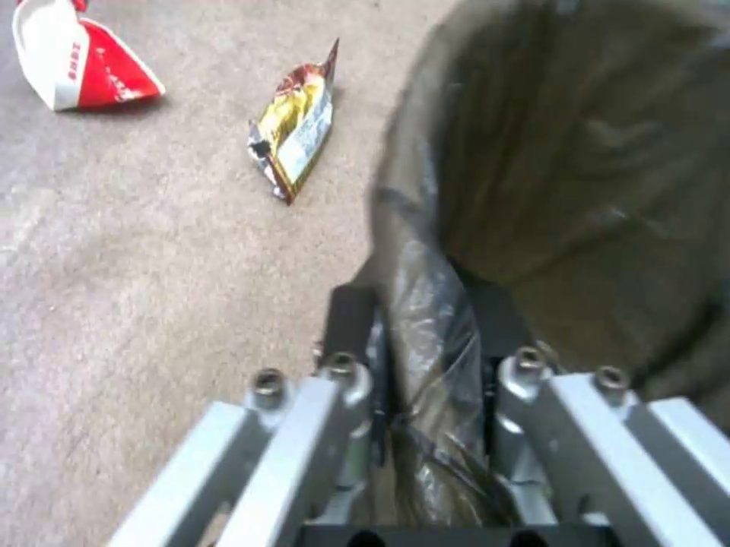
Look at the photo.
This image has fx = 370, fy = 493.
Where along the depth axis is the point at [220, 121], counting from the camera? Reply in plain English.
As far as I can tell, the point at [220, 121] is 470 mm from the camera.
What's the depth to the point at [243, 270]? Reply in plain English.
From where the picture was taken, the point at [243, 270] is about 379 mm away.
Which one is closer to the lens, the point at [26, 259] or the point at [388, 72], in this image? Reply in plain English.
For the point at [26, 259] versus the point at [388, 72], closer to the camera is the point at [26, 259].
Does the point at [168, 364] sit beyond the 200 mm mark from the camera? True or false?
true
Need depth of the point at [242, 328] from the camera. Reply in plain English.
The depth of the point at [242, 328] is 352 mm.
Please verify whether the lens is less than 200 mm from the point at [26, 479]. True or false?
false
